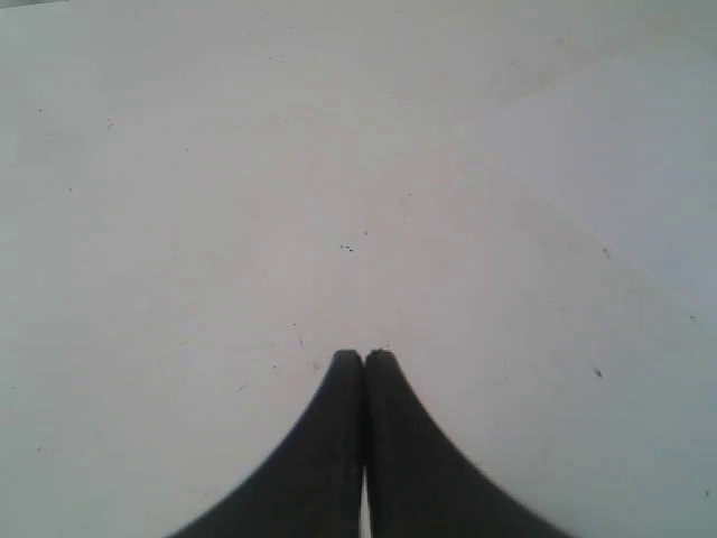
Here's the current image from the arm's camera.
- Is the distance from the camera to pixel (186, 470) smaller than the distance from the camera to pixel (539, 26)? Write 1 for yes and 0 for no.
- 1
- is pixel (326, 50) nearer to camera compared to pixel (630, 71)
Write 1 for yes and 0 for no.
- 0
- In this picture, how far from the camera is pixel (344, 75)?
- It's 459 millimetres away.
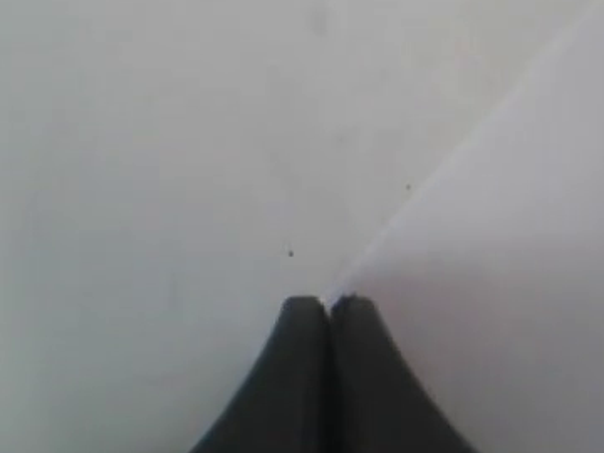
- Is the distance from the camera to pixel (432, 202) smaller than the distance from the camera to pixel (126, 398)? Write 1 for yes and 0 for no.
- 0
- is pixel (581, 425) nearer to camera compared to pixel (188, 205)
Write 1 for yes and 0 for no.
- 0
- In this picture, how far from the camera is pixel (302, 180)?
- It's 134 millimetres away.
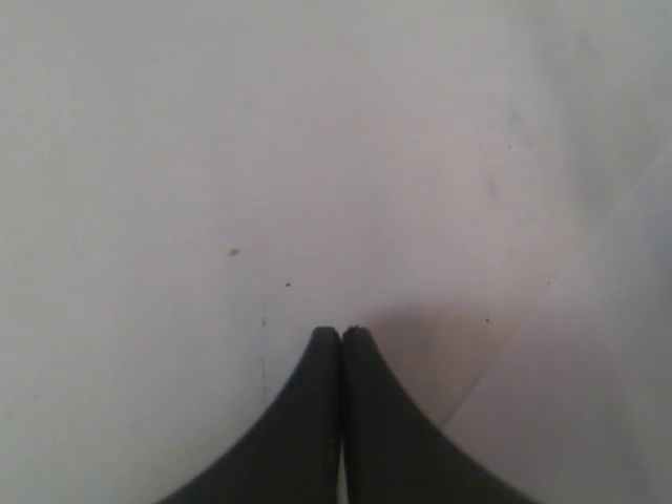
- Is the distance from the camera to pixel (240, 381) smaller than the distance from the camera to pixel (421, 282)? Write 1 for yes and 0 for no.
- 1
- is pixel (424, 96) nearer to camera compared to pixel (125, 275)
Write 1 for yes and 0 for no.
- 0
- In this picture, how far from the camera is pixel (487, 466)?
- It's 134 millimetres away.
